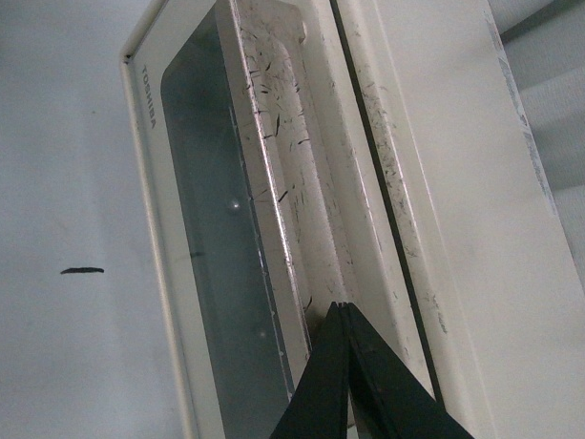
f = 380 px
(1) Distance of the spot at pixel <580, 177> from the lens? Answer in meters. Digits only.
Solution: 0.254
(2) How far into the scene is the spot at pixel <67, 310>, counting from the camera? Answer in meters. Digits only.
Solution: 0.226
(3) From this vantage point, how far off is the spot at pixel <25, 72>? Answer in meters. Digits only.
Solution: 0.247
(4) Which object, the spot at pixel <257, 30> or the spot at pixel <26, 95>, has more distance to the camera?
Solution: spot at pixel <26, 95>
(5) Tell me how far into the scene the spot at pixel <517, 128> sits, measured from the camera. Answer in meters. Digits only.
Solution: 0.237
